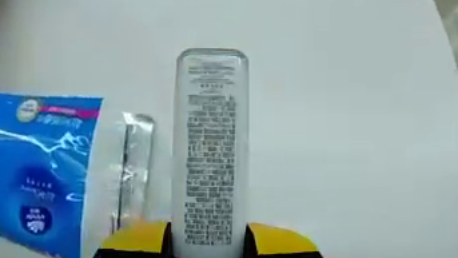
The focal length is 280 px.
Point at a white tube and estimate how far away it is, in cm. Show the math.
Location: (211, 83)
Edges: (172, 191), (245, 193)
Apparent size = √((245 - 172)² + (193 - 191)²) = 73 px
True size ≈ 2.6 cm
Depth = focal length × true size / apparent size = 280 × 2.6 / 73 = 10.0 cm
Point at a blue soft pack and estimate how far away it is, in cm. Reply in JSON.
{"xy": [19, 150], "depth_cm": 13.6}
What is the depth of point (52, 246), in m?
0.121
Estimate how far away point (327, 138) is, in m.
0.195
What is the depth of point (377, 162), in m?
0.185
